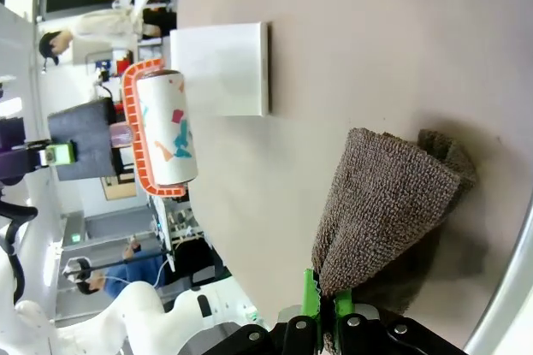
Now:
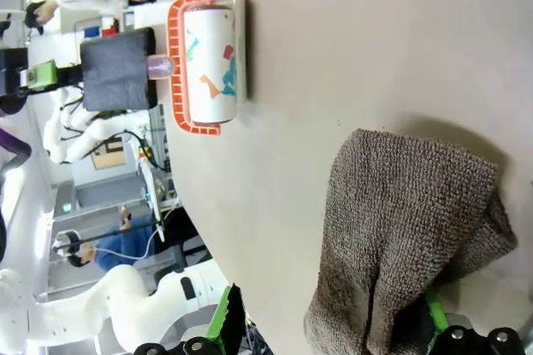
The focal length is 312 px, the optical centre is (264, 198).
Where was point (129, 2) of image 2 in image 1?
[143, 37]
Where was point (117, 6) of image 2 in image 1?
[131, 39]
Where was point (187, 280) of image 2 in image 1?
[204, 297]
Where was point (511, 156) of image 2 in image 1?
[482, 122]
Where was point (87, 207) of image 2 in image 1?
[96, 238]
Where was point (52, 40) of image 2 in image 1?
[65, 71]
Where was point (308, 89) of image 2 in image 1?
[324, 97]
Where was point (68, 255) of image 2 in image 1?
[79, 281]
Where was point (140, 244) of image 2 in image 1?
[149, 274]
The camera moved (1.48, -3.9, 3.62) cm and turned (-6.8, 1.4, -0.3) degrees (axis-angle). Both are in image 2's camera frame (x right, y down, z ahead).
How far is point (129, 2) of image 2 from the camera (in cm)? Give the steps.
Same point in image 1: (143, 37)
Lens distortion: too large to triangulate
Depth ≈ 155.0 cm
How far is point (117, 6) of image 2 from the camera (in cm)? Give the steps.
Same point in image 1: (131, 39)
Lens distortion: too large to triangulate
Depth ≈ 152.2 cm
